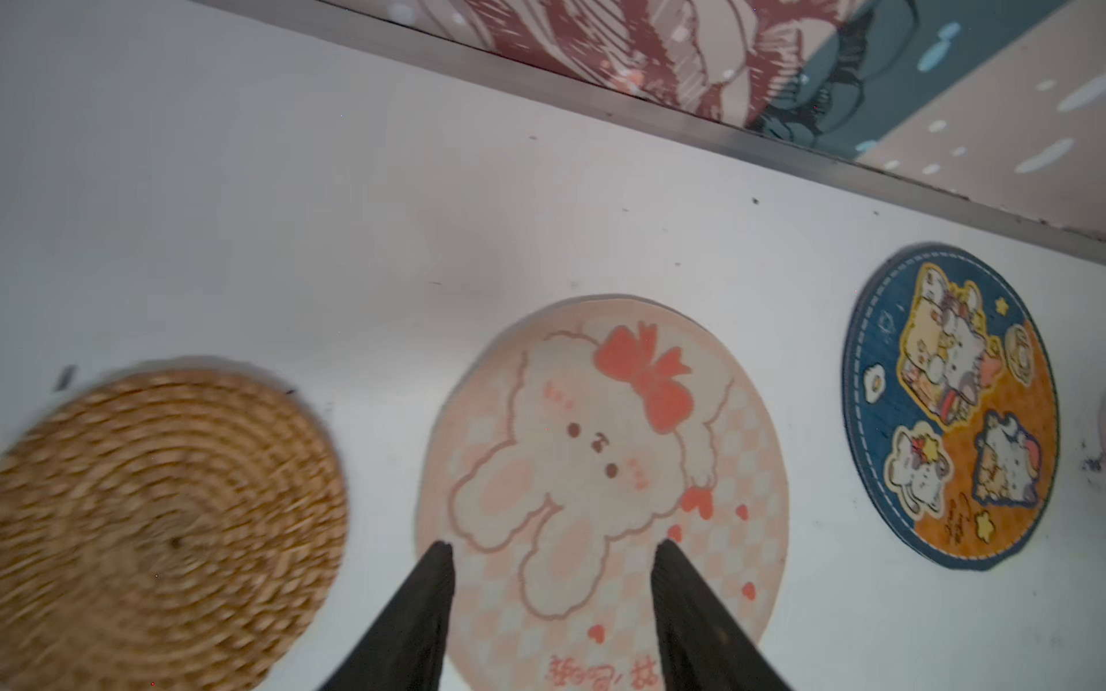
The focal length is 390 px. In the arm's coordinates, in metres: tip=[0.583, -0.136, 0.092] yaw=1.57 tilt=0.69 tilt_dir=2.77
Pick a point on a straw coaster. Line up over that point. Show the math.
Straw coaster: pixel (174, 493)
Going straight down, the gripper lands at: (502, 494)
Gap right in the image ~ -0.113 m
Gap up in the image ~ 0.007 m
Image right, in the arm's axes = (cos(yaw), sin(yaw)) = (cos(1.57), sin(1.57)) = (0.001, 1.000)
Image up, in the arm's axes = (-sin(yaw), cos(yaw)) = (-1.000, 0.001)
Move = gap right * image right + gap up * image up = -0.113 * (0.001, 1.000) + 0.007 * (-1.000, 0.001) = (-0.007, -0.113) m
Target = tip + move = (0.583, -0.136) + (-0.007, -0.113) = (0.576, -0.249) m
Length of the move = sqrt((-0.007)**2 + (-0.113)**2) = 0.113 m
Lined up already (within 0.02 m)? 0.113 >= 0.02, so no
